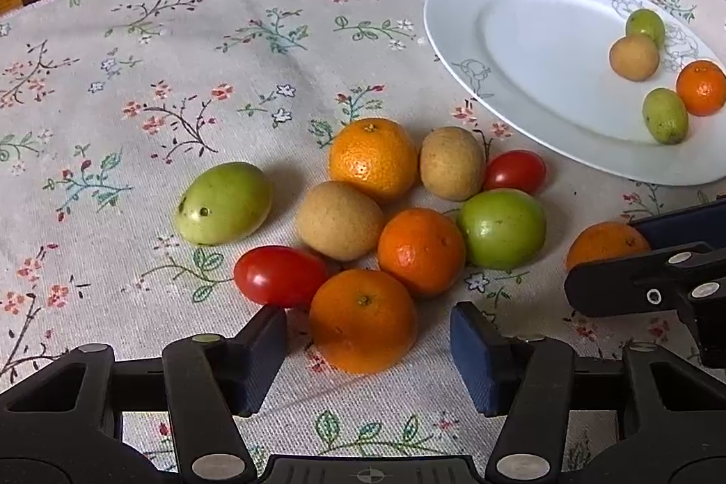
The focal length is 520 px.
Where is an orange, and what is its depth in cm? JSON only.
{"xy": [361, 313], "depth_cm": 14.9}
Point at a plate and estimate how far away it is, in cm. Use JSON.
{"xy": [523, 34], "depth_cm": 28.7}
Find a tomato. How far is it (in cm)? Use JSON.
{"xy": [519, 169], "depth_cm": 20.4}
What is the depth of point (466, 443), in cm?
14.6
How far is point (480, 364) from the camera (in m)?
0.113
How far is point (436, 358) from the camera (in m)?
0.163
